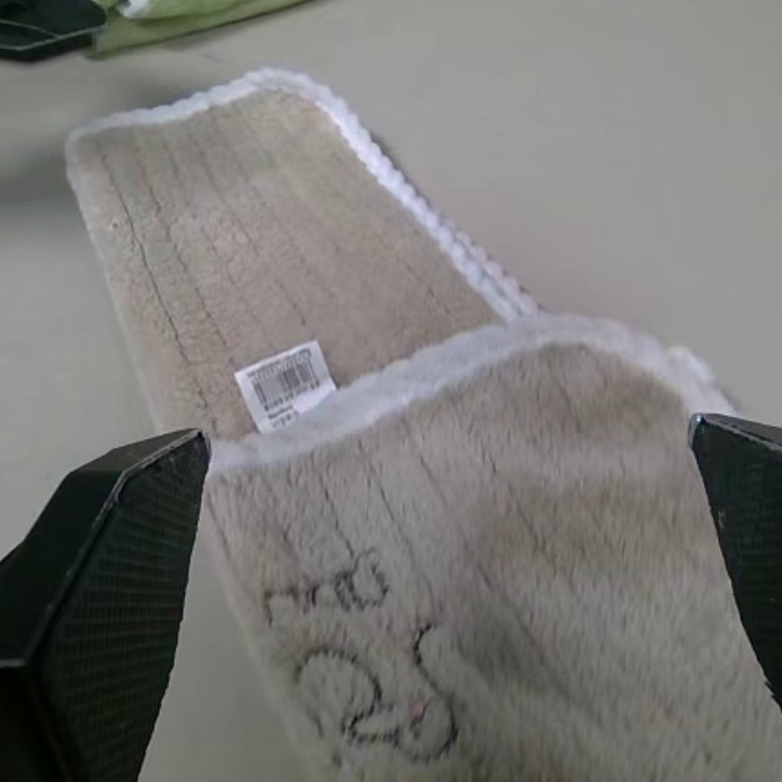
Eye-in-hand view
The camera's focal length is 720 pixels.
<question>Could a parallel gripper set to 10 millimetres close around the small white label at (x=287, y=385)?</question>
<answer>nope</answer>
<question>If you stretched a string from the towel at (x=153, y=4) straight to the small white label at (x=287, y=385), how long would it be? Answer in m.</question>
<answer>The distance separating the towel at (x=153, y=4) and the small white label at (x=287, y=385) is roughly 0.258 metres.</answer>
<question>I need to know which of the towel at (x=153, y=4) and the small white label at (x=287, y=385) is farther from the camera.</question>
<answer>When the towel at (x=153, y=4) and the small white label at (x=287, y=385) are compared by camera distance, the farther is the towel.</answer>
